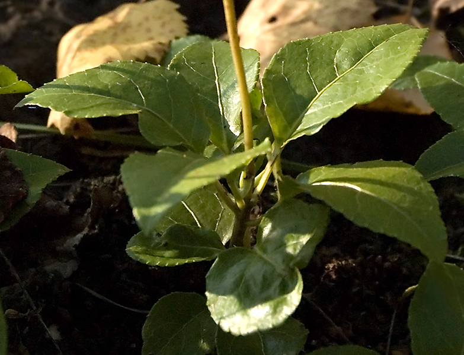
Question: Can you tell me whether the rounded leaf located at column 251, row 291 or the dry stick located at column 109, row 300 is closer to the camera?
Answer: rounded leaf

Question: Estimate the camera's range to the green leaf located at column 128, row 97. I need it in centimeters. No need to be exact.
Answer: 18

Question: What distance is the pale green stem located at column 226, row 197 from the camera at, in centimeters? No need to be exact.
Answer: 19

